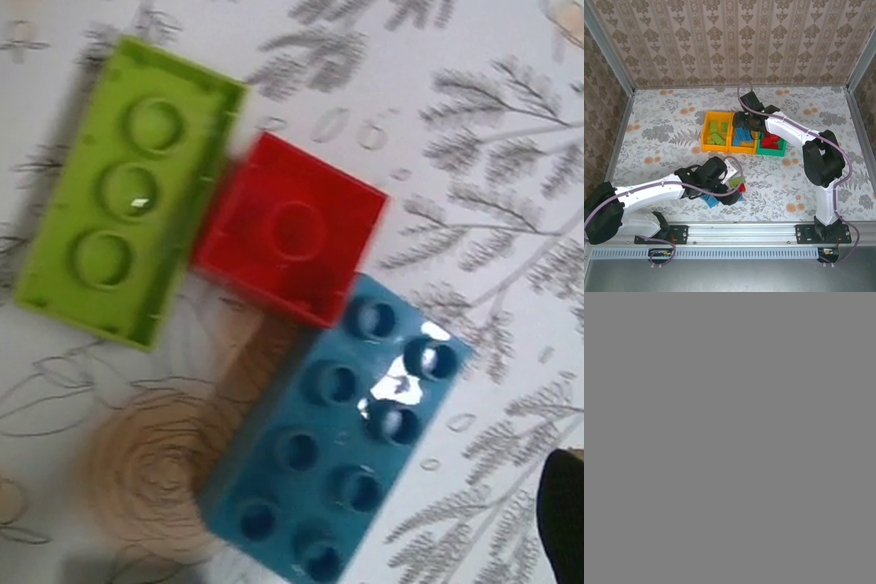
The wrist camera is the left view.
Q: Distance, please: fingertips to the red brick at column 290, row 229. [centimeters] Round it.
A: About 6 centimeters
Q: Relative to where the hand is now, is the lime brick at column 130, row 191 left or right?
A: Left
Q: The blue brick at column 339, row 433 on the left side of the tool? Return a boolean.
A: False
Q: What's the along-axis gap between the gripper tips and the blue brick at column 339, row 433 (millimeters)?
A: About 35 millimeters
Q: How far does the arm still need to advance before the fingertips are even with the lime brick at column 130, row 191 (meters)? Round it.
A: About 0.06 meters
